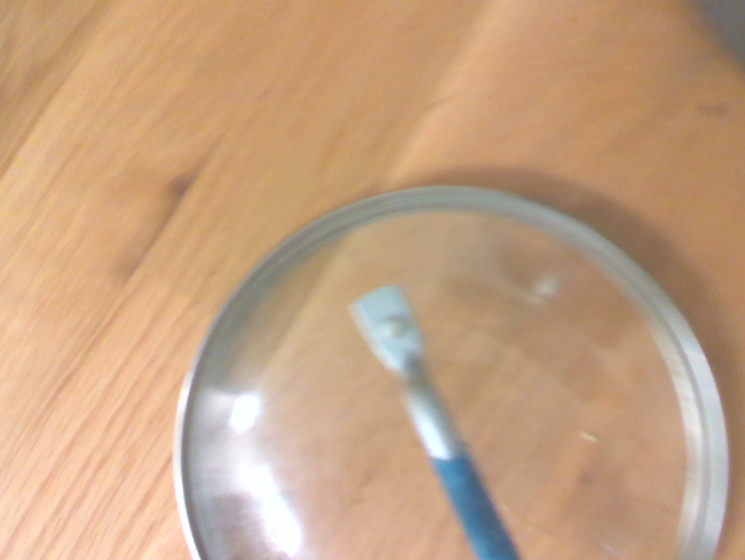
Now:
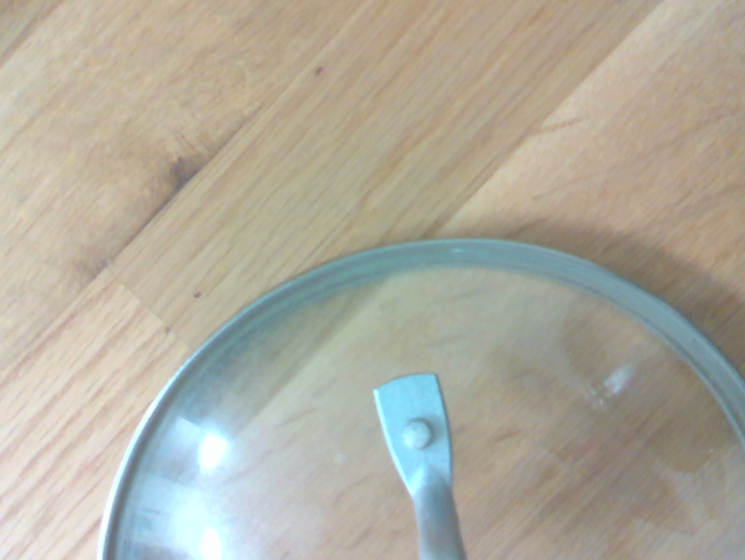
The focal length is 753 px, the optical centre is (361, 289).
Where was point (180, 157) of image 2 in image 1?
[176, 176]
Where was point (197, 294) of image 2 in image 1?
[210, 273]
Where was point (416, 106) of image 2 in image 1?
[344, 103]
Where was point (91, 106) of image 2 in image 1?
[104, 150]
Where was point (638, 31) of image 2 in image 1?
[493, 18]
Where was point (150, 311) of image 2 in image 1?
[178, 292]
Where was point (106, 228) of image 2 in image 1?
[132, 238]
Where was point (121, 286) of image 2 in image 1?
[152, 278]
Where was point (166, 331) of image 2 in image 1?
[193, 305]
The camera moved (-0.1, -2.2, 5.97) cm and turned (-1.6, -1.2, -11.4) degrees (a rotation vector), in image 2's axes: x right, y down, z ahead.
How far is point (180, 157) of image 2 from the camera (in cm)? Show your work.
Same point in image 1: (176, 176)
Lens distortion: small
Corrected for the turn = (176, 176) rotated by (1.6, 1.2, 11.4) degrees = (220, 122)
Shift in x = 220 - 180 = 40 px
Pixels from centre = 220 - 361 = -141 px
Depth = (focal length * move right - pixels from centre * move ahead) / shift = (753 * (-0.1) - (-141) * 5.97) / 40 = (-75.3 - (-841.77)) / 40 = 766.47 / 40 = 19.2 cm
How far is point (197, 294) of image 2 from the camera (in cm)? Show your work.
Same point in image 1: (210, 273)
Lens distortion: small
Corrected for the turn = (210, 273) rotated by (1.6, 1.2, 11.4) degrees = (234, 224)
Shift in y = 224 - 294 = -70 px
Pixels from centre = 224 - 289 = -65 px
Depth = (focal length * move down - pixels from centre * move ahead) / shift = (753 * (-2.2) - (-65) * 5.97) / (-70) = (-1656.6 - (-388.05)) / (-70) = -1268.55 / (-70) = 18.1 cm
